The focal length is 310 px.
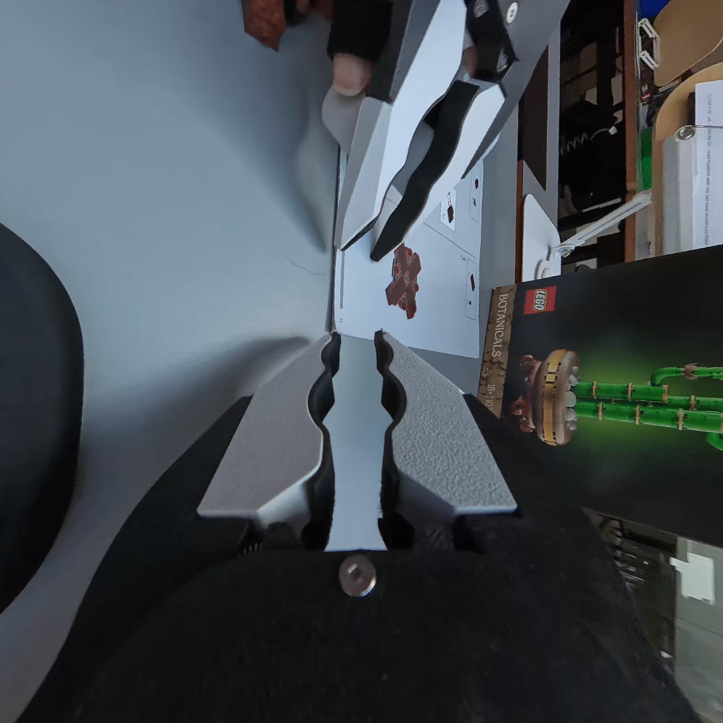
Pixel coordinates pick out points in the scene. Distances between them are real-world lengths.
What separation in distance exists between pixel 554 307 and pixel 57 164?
1.033 feet

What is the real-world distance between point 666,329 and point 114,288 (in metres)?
0.31

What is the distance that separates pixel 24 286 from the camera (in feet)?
0.26

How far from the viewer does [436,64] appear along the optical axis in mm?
122

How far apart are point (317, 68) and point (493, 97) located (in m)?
0.10

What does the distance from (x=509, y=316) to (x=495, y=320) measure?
14 millimetres

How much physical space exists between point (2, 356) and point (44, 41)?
100 millimetres

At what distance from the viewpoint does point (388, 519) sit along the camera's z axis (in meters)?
0.20

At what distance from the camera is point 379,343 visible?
126 mm

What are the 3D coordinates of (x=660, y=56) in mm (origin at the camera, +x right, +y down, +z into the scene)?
(1380, -1407, 1405)

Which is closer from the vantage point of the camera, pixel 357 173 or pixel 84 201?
pixel 84 201

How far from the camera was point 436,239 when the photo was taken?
0.809 feet

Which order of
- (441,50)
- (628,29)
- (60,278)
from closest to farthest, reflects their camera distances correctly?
(60,278), (441,50), (628,29)

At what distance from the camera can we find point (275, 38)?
0.14 m

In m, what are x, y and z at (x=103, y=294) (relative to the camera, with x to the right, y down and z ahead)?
(-0.087, -0.023, 0.104)

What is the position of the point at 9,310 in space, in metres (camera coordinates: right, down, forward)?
(-0.089, -0.013, 0.078)

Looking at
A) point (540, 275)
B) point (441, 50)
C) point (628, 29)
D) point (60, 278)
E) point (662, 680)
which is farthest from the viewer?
point (628, 29)

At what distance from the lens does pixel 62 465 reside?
89mm

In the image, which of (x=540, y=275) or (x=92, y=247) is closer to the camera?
(x=92, y=247)

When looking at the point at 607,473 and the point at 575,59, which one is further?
the point at 575,59

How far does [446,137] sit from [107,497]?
0.703ft

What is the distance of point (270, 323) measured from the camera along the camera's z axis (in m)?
0.15

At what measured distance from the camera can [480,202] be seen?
0.30 m
